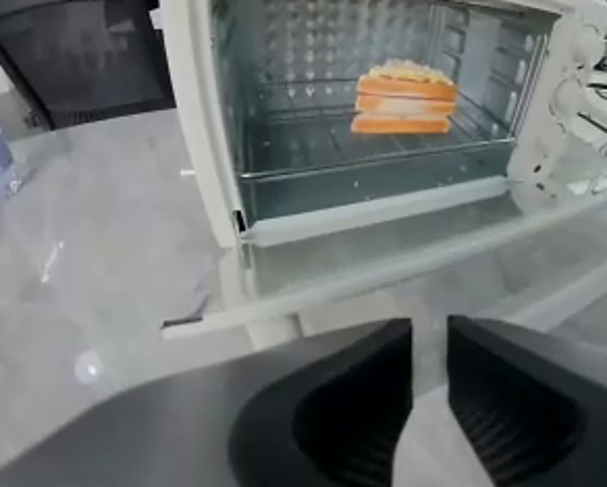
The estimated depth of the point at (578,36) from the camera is 0.181 m.
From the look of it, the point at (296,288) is 0.299 m from the camera.
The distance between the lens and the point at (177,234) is 0.369 m.
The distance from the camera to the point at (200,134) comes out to 0.225 m.
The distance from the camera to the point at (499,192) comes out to 0.334 m.
